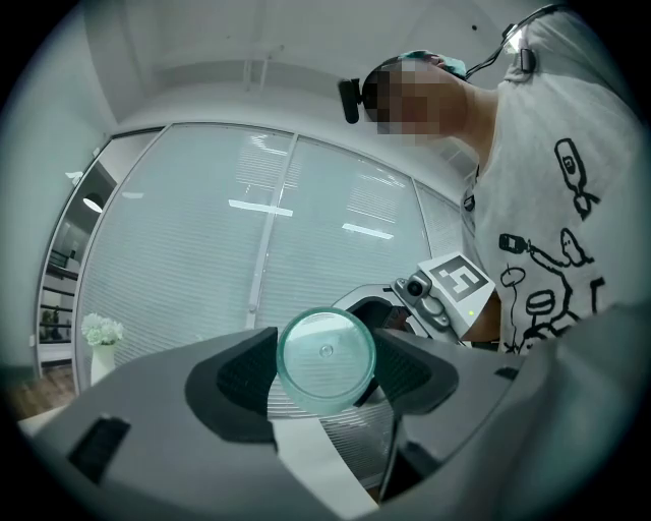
Prompt: Quick one: depth of pixel (198, 191)?
Response: The depth is 62.1 cm.

Prompt: How much farther off is pixel (435, 191) than pixel (292, 205)?
Response: 58.8 cm behind.

Prompt: how about pixel (401, 179), is it farther than 300 cm from the camera
Response: no

Prompt: How far is pixel (347, 263) away from pixel (292, 205)?
Response: Around 41.0 cm.

Prompt: Please tell me the depth of pixel (333, 239) as seen from the camera.
Response: Looks like 77.5 cm.

Prompt: Pixel (464, 293) and pixel (198, 191): distance?
Response: Close to 101.2 cm.

